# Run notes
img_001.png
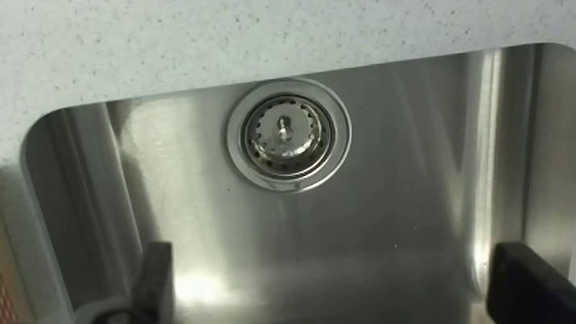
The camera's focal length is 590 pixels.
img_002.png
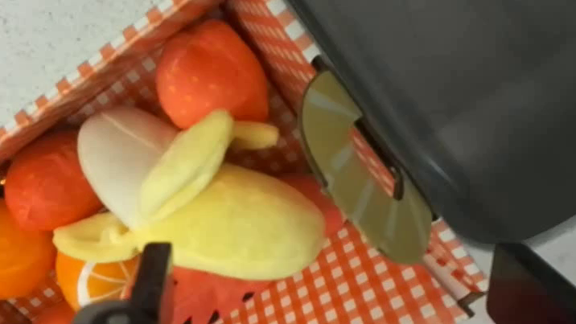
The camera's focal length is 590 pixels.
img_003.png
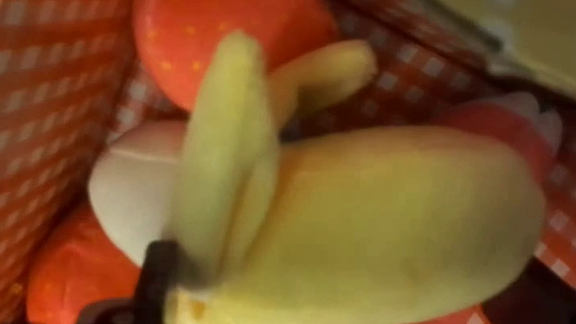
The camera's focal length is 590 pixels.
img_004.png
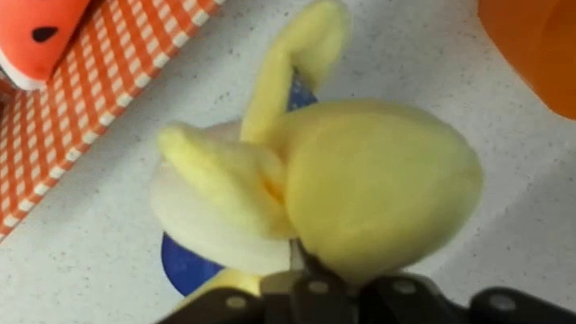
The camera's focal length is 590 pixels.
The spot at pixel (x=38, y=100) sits 28cm from the camera.
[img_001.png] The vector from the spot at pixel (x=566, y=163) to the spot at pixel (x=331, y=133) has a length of 19cm.
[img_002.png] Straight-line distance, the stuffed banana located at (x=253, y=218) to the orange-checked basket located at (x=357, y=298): 10cm.
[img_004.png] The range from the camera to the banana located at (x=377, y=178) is 15cm.
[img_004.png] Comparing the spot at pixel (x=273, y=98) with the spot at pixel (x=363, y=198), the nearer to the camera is the spot at pixel (x=363, y=198).
